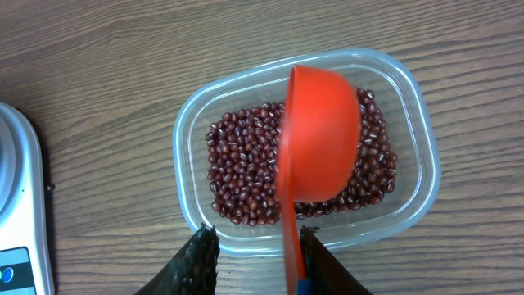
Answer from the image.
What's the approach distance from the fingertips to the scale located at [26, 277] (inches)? 4.0 inches
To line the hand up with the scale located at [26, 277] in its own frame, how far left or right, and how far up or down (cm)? 22.2 centimetres left, then 14.6 centimetres down
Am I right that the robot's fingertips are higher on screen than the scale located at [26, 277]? yes
